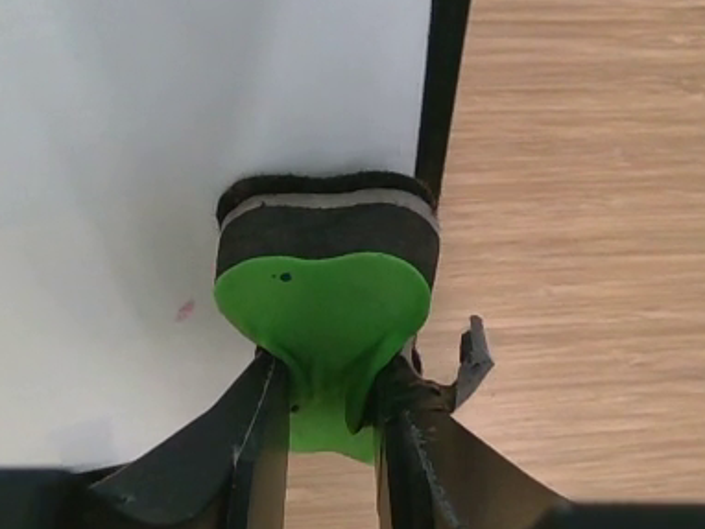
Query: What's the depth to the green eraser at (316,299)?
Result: Approx. 0.119 m
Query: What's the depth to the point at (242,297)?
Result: Approx. 0.119 m
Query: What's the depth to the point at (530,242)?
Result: Approx. 0.265 m
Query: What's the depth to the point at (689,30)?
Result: Approx. 0.281 m
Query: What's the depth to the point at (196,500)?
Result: Approx. 0.074 m
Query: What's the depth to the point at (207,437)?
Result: Approx. 0.097 m
